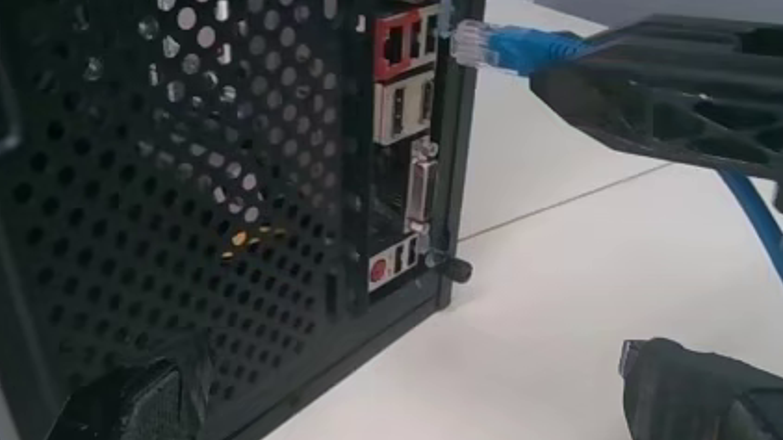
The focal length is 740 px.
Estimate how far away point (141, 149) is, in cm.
17.5
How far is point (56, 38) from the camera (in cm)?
14.7
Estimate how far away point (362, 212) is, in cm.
25.2
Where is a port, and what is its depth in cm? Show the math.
Position in the image: (403, 103)
Endpoints: (404, 78), (404, 136)
Span in the image = 136 − 78 = 58 px
Actual span ≈ 2.0 cm
Distance from the camera = focal length × actual span ÷ span in the image = 740 × 2.0 ÷ 58 = 25.5 cm
